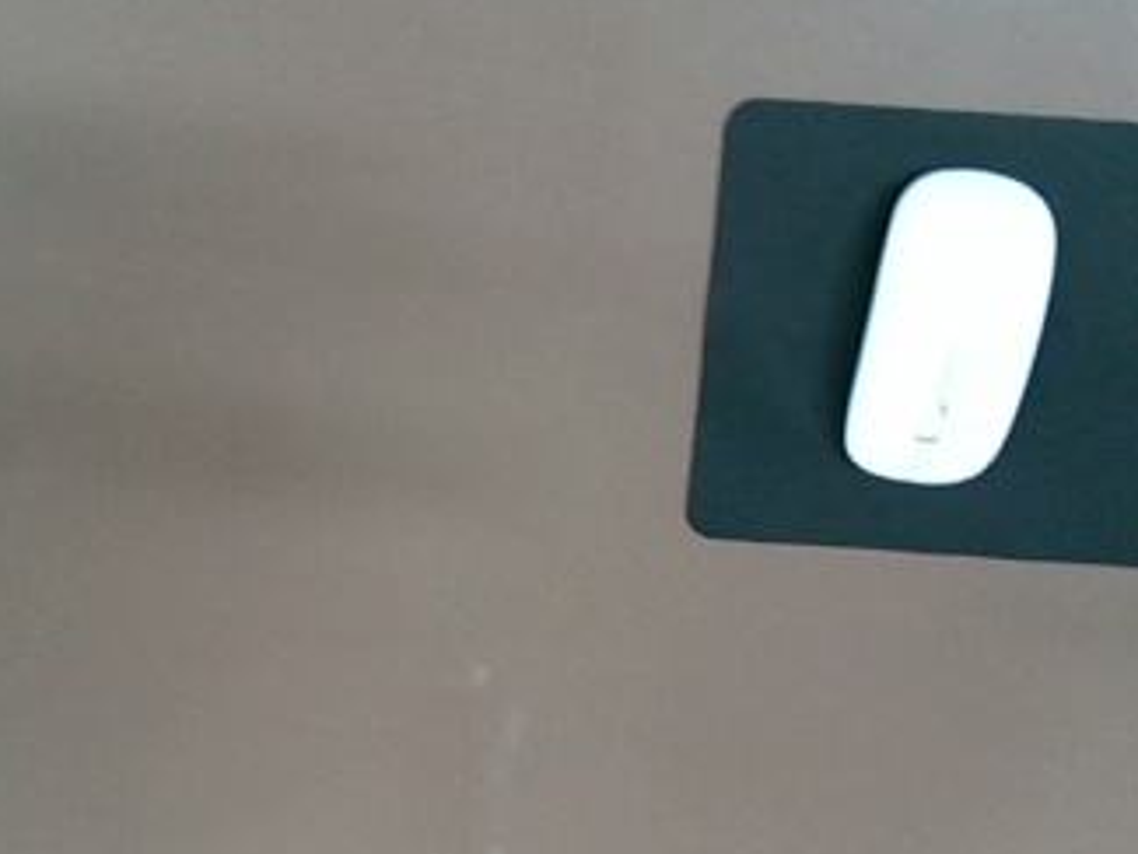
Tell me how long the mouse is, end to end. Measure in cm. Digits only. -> 11.1
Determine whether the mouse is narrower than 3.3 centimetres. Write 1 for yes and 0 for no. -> 0
